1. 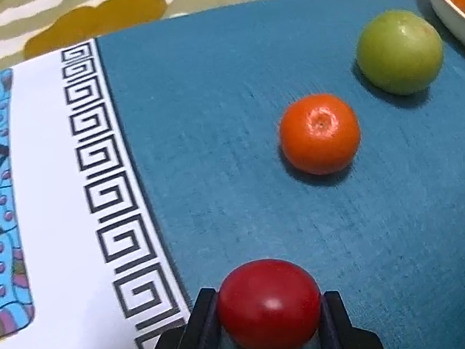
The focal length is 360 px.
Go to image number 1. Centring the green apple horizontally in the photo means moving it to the left.
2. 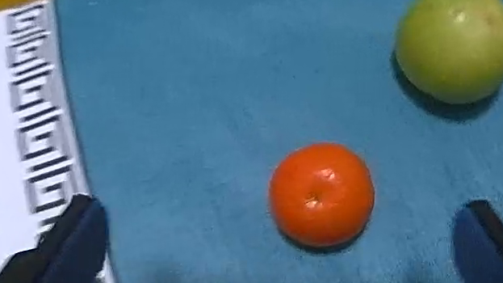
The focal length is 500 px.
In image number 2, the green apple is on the right.
